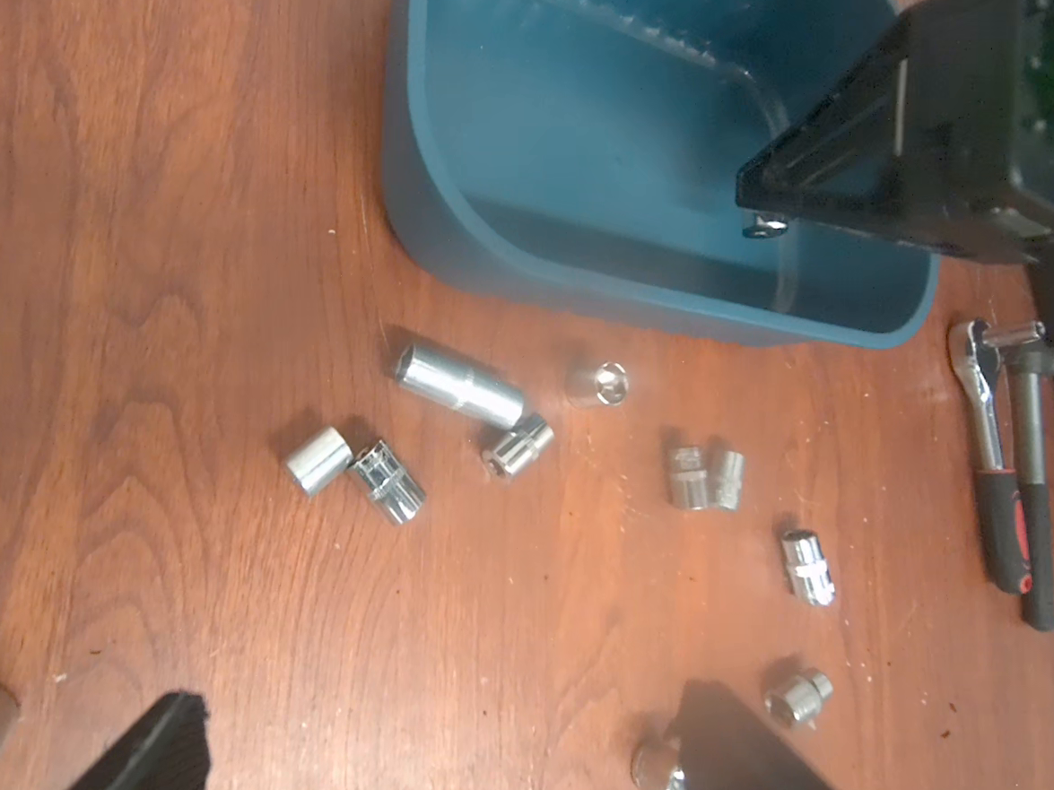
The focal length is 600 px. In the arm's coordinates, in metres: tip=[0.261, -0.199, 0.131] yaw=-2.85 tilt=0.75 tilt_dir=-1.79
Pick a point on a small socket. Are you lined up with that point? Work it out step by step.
Small socket: at (529, 436)
Where the gripper would land if lowered straight down: (303, 573)
Gap right in the picture ≈ 0.081 m
Gap up in the picture ≈ 0.044 m
Picture right, in the arm's axes = (cos(yaw), sin(yaw)) = (cos(-2.85), sin(-2.85)) = (-0.958, -0.287)
Picture up, in the arm's axes = (-sin(yaw), cos(yaw)) = (0.287, -0.958)
Move = gap right · picture right + gap up · picture up = 0.081 · (-0.958, -0.287) + 0.044 · (0.287, -0.958) = (-0.065, -0.065) m
Goal = tip + move = (0.261, -0.199) + (-0.065, -0.065) = (0.196, -0.264) m
Length of the move = √((-0.065)² + (-0.065)²) = 0.092 m
Lined up (within 0.02 m)? 0.092 ≥ 0.02, so no
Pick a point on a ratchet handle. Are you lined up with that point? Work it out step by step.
Ratchet handle: at (996, 481)
Where the gripper would land if lowered straight down: (303, 573)
Gap right in the picture ≈ 0.392 m
Gap up in the picture ≈ 0.023 m
Picture right, in the arm's axes = (cos(yaw), sin(yaw)) = (cos(-2.85), sin(-2.85)) = (-0.958, -0.287)
Picture up, in the arm's axes = (-sin(yaw), cos(yaw)) = (0.287, -0.958)
Move = gap right · picture right + gap up · picture up = 0.392 · (-0.958, -0.287) + 0.023 · (0.287, -0.958) = (-0.369, -0.135) m
Goal = tip + move = (0.261, -0.199) + (-0.369, -0.135) = (-0.108, -0.334) m
Length of the move = √((-0.369)² + (-0.135)²) = 0.393 m
Lined up (within 0.02 m)? 0.393 ≥ 0.02, so no
